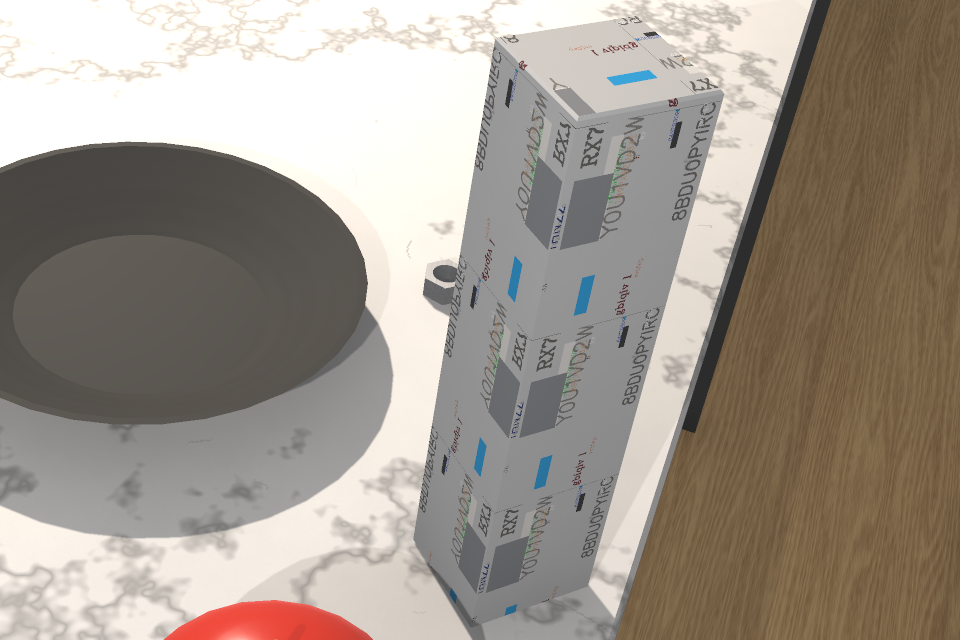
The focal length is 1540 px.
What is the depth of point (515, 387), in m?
0.41
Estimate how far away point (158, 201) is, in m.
0.60
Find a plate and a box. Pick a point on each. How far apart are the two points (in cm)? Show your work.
Plate: at (166, 283), depth ≈ 57.0 cm
Box: at (557, 304), depth ≈ 39.2 cm
Offset in the image plane ≈ 13.6 cm
Depth offset = 57.0 − 39.2 = 17.8 cm
Straight-line distance = √(offset in the image plane² + depth offset²) = √(13.6² + 17.8²) = 22.4 cm
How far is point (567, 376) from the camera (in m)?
0.41
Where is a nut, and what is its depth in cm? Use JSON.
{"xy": [440, 281], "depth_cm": 58.6}
